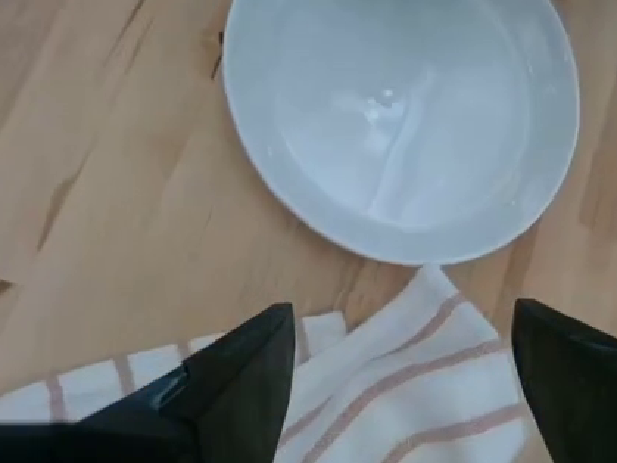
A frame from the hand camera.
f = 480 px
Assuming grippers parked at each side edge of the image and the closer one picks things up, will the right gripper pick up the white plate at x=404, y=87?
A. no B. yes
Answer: B
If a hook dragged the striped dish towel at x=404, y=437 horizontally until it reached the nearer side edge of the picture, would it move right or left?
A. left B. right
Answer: B
